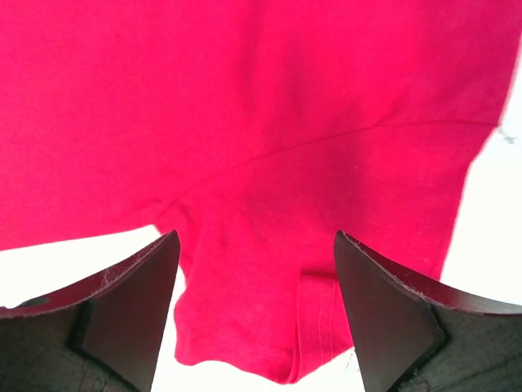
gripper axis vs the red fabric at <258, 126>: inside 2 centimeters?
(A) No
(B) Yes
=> B
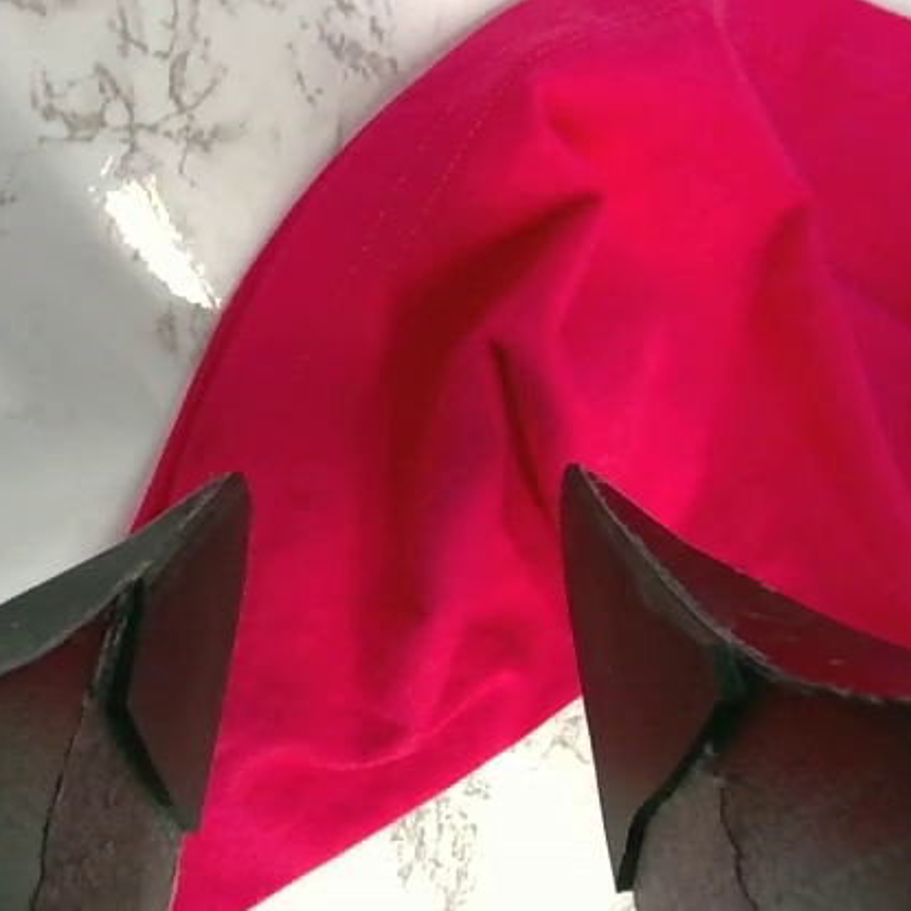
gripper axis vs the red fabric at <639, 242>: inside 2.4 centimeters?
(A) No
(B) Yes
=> A
